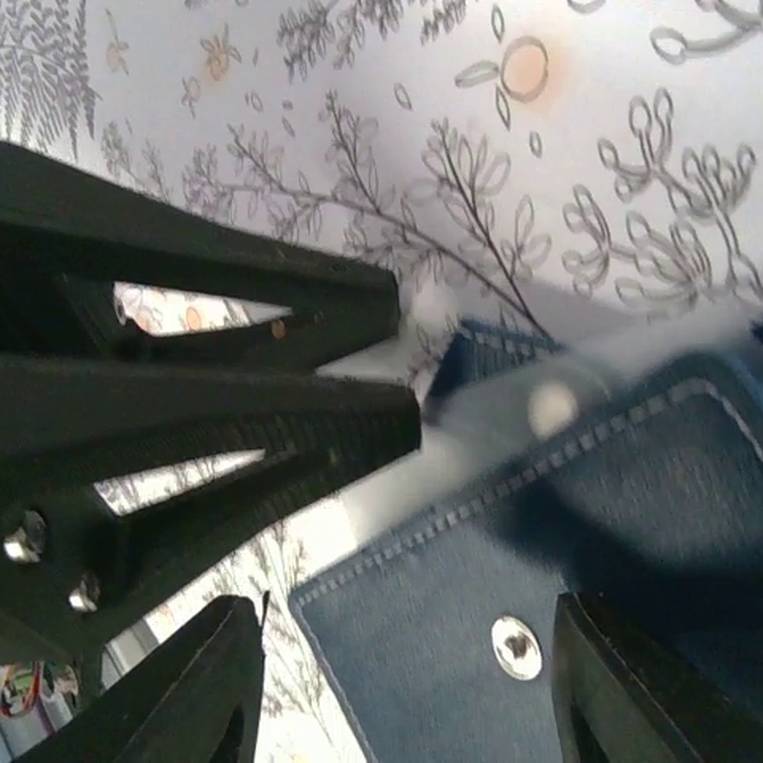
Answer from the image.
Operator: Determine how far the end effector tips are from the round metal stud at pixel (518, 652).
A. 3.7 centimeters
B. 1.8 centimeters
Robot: A
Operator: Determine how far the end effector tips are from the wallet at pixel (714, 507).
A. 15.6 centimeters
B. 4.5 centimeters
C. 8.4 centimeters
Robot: B
